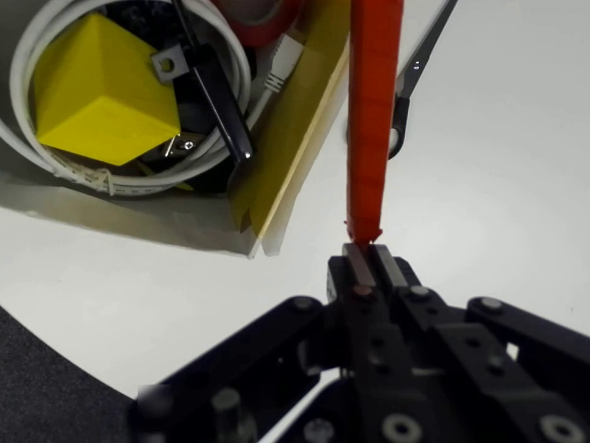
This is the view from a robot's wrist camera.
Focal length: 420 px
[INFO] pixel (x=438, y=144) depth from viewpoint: 37.0 cm.
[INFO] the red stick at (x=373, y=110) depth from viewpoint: 13.9 cm.
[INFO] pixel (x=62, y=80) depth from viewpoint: 19.3 cm.
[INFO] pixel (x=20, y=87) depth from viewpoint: 18.6 cm.
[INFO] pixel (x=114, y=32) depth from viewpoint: 19.9 cm.
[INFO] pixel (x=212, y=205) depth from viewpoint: 29.8 cm.
